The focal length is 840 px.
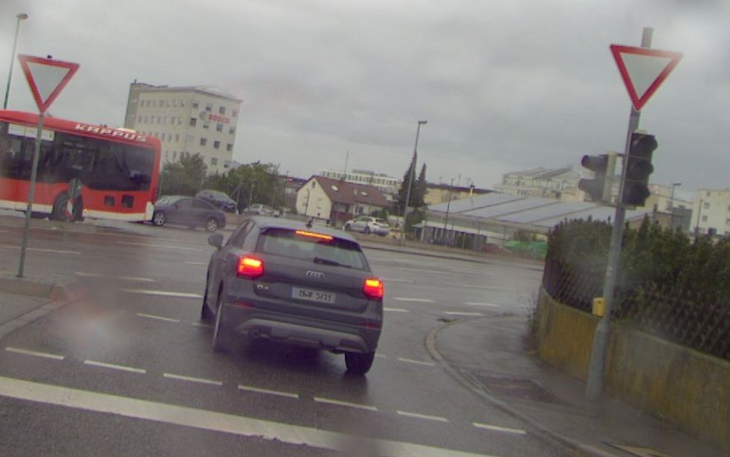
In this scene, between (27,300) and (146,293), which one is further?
(146,293)

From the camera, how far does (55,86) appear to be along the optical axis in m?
10.8

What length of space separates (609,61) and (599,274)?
2.96 metres

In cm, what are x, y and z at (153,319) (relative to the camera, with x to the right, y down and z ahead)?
(-268, 110, 1041)

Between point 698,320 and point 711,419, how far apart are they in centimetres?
111

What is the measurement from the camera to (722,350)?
9559 mm

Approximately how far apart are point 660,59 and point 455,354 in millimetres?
5006

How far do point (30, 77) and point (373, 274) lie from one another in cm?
537

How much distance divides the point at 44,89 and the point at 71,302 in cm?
275

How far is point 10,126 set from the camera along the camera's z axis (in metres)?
23.9

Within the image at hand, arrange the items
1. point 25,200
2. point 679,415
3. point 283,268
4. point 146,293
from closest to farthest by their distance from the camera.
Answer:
point 283,268 < point 679,415 < point 146,293 < point 25,200

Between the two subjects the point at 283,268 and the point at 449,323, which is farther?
the point at 449,323

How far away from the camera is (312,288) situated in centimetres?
875

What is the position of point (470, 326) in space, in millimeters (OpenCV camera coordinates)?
(1985, 1829, 16960)

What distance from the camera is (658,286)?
1083 cm

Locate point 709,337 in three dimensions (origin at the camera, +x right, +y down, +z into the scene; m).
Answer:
(3.52, 1.07, 9.38)

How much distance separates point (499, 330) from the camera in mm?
17502

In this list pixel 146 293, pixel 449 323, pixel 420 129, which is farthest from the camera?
pixel 420 129

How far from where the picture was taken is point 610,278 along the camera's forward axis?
449 inches

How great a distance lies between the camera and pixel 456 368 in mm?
11552

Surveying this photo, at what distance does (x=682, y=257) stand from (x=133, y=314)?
22.1ft

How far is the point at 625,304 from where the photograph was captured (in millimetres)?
11429

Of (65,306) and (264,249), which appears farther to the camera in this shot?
(65,306)
